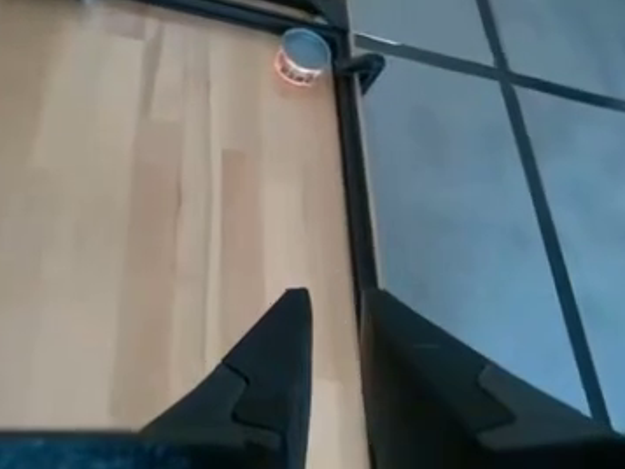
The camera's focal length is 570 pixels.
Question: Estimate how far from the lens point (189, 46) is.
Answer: 66.4 cm

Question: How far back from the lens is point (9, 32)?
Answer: 57.4 cm

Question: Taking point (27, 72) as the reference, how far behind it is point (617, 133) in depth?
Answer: 192.3 cm

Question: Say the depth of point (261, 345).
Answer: 7.9 cm

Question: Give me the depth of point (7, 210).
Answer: 50.0 cm

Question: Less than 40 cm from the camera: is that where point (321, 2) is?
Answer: No

